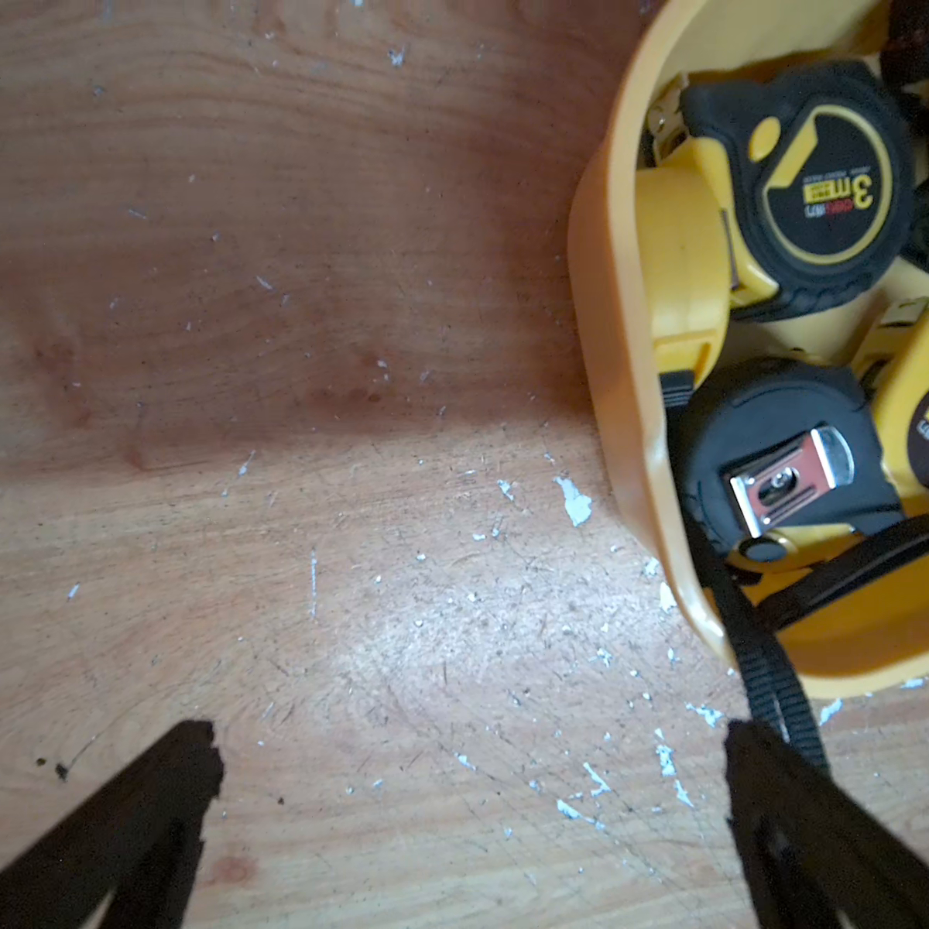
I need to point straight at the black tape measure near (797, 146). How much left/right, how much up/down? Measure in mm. 90mm to the right, then 94mm up.
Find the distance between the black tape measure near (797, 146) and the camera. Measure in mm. 138mm.
